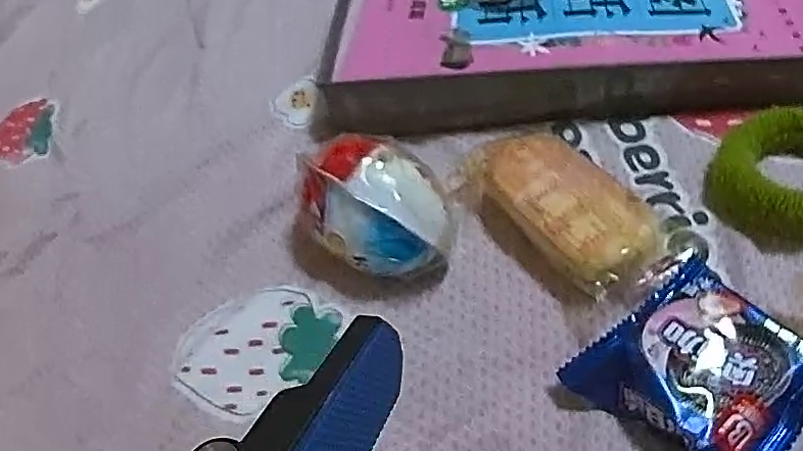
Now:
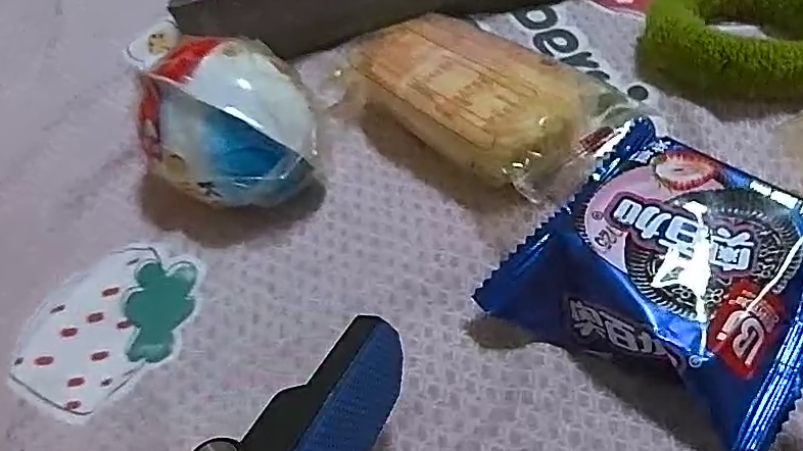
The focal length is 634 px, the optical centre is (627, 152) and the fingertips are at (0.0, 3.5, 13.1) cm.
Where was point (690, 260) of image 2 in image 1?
[710, 374]
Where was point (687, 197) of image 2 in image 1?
[717, 326]
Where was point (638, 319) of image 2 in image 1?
[667, 409]
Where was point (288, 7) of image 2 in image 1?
[422, 98]
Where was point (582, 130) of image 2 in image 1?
[651, 257]
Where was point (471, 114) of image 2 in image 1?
[570, 235]
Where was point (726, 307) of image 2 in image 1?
[729, 410]
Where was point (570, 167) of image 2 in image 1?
[639, 284]
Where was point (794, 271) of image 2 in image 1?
[782, 391]
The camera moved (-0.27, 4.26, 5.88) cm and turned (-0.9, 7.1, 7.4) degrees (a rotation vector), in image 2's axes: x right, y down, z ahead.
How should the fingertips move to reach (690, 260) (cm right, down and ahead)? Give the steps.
Match in image 1: (710, 374)
Lens distortion: too large to triangulate
Estimated depth ≈ 14.0 cm
Right of the camera = (x − centre x) × depth / focal length = (690 − 627) × 14.0 / 634 = 1.4 cm
Down from the camera = (y − centre y) × depth / focal length = (260 − 152) × 14.0 / 634 = 2.4 cm
Offset = (right, down, depth) − fingertips = (1.4, 2.4, 14.0) − (0.0, 3.5, 13.1) = (1.4, -1.1, 0.9) cm
Between the fingers? maybe
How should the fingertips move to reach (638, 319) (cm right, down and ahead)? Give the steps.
Match in image 1: (667, 409)
Lens distortion: too large to triangulate
Estimated depth ≈ 13.2 cm
Right of the camera = (x − centre x) × depth / focal length = (638 − 627) × 13.2 / 634 = 0.2 cm
Down from the camera = (y − centre y) × depth / focal length = (319 − 152) × 13.2 / 634 = 3.5 cm
Offset = (right, down, depth) − fingertips = (0.2, 3.5, 13.2) − (0.0, 3.5, 13.1) = (0.2, 0.0, 0.1) cm
Between the fingers? yes
